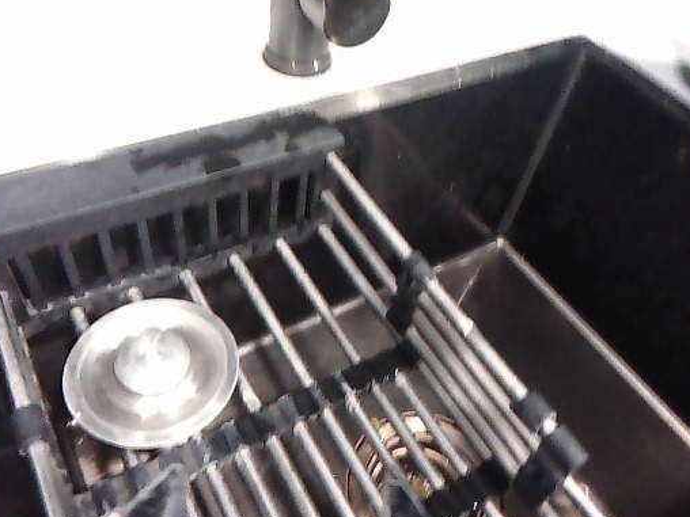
1. Which sits closer to the camera, the spot at (482, 405) or the spot at (349, 288), in this frame?
The spot at (482, 405).
2. Which sits closer to the camera, the spot at (307, 206) or the dark caddy @ (171, 208), in this frame?
The dark caddy @ (171, 208).
3. Which sits closer to the camera, the spot at (63, 356) or the spot at (419, 4), in this frame?
The spot at (63, 356).
